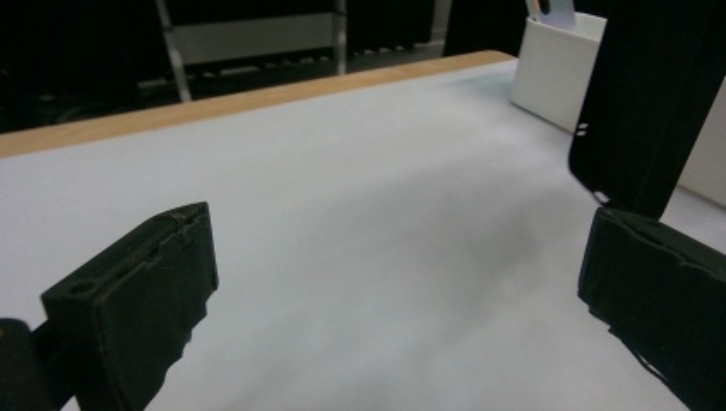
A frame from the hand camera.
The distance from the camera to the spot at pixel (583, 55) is 36.1 cm.
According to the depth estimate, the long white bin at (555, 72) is 39.0 cm from the camera.
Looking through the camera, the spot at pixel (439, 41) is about 267.3 cm away.
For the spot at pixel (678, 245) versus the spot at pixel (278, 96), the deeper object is the spot at pixel (278, 96).
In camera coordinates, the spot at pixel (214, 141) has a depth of 35.4 cm.
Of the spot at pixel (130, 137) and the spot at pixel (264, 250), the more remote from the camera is the spot at pixel (130, 137).
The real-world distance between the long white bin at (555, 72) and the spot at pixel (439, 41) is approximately 253.5 cm.
